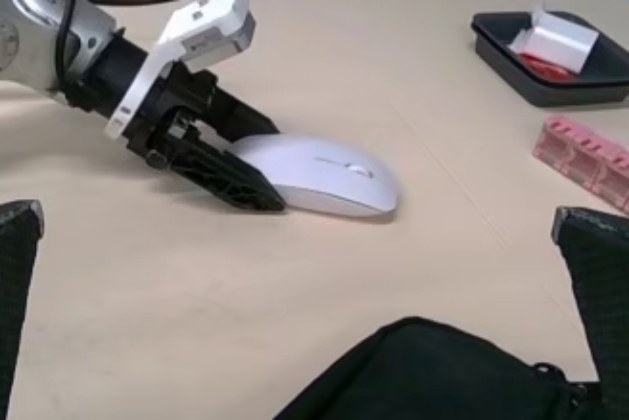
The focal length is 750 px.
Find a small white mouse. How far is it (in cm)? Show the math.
Position in the image: (325, 177)
Endpoints: (244, 160), (398, 191)
Size in the image = sqrt((398 - 244)**2 + (191 - 160)**2) = 157 px
Physical size ~ 9.9 cm
Depth = focal length * physical size / size in the image = 750 * 9.9 / 157 = 47.3 cm
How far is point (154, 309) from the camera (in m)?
0.377
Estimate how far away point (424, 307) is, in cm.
40.6
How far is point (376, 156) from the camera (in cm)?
51.0
